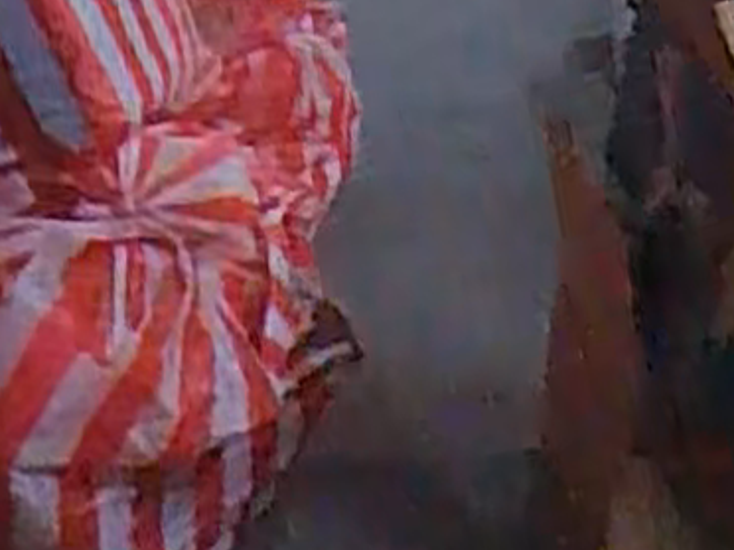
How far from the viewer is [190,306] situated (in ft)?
4.643

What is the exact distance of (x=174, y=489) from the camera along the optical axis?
1.368 m

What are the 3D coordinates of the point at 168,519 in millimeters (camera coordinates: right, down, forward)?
(-174, 215, 1387)

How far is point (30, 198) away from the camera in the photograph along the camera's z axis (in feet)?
4.845

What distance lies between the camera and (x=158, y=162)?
150.9 cm

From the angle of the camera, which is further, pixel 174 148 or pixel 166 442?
pixel 174 148

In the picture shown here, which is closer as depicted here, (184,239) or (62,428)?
(62,428)

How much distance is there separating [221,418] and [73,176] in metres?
0.260

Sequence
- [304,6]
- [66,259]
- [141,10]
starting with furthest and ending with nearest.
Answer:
[304,6] > [141,10] > [66,259]

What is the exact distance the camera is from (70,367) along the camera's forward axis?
4.195 ft

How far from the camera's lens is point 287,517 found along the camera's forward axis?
1.485 m

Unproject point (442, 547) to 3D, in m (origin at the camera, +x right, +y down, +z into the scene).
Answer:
(0.073, 0.262, 1.505)

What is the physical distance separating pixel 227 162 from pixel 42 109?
0.194 meters

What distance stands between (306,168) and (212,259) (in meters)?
0.358

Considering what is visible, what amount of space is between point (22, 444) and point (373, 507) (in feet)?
1.177

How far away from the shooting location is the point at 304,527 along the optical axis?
1491 mm

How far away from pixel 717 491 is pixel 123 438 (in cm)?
55.6

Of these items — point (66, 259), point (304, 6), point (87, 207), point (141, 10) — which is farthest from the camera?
point (304, 6)

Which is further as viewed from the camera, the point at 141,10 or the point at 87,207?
the point at 141,10

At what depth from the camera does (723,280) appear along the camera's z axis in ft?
4.564

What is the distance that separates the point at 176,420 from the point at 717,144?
0.519 meters

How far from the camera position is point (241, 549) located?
1.476 meters

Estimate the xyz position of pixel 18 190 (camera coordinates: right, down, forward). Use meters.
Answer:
(-0.326, -0.079, 1.482)
